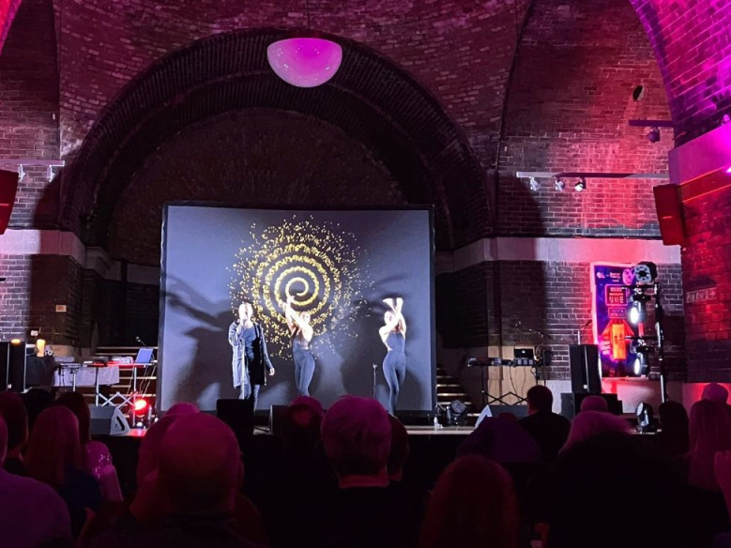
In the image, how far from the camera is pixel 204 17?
13.7 meters

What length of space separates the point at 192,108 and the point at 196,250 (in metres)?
4.34

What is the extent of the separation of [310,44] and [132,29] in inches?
228

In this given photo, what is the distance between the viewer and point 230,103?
16764mm

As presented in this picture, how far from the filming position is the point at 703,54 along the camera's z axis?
28.5 feet

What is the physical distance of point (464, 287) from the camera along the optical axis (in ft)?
50.5

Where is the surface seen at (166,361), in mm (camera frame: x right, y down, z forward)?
(-3377, 1490, 12752)

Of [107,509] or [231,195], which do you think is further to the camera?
[231,195]

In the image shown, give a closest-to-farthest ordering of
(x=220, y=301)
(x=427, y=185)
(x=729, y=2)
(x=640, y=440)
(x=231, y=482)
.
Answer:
(x=231, y=482), (x=640, y=440), (x=729, y=2), (x=220, y=301), (x=427, y=185)

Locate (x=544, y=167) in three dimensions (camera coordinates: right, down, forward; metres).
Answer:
(3.36, -2.00, 14.51)

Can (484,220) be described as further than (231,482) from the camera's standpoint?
Yes

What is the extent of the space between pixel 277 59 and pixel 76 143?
20.0 ft

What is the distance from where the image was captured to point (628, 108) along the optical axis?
14.1m

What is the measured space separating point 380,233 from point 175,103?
522 centimetres

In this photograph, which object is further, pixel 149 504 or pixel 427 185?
pixel 427 185

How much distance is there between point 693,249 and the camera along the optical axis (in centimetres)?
887

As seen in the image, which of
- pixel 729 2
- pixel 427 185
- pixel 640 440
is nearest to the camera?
pixel 640 440

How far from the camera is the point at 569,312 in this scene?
1445 cm

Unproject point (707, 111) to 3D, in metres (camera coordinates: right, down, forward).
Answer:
(3.79, -1.81, 8.69)

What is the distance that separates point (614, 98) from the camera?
13993 mm

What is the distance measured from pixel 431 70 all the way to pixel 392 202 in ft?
11.9

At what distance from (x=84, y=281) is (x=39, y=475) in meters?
12.9

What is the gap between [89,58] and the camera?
1321 centimetres
